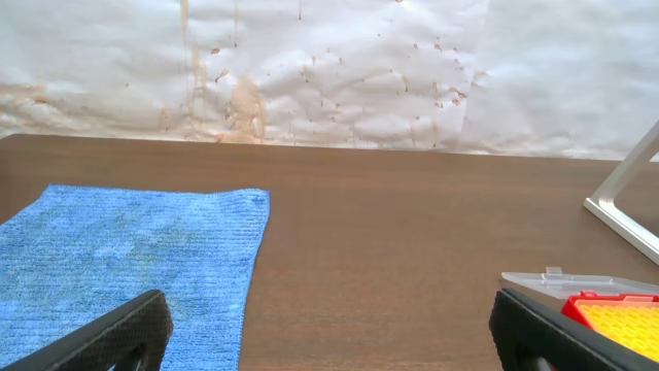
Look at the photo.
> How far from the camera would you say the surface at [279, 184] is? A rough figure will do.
About 19 inches
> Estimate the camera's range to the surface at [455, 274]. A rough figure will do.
About 14 inches
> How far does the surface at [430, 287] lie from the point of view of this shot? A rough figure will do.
About 13 inches
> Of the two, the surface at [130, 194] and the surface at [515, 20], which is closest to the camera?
The surface at [130, 194]
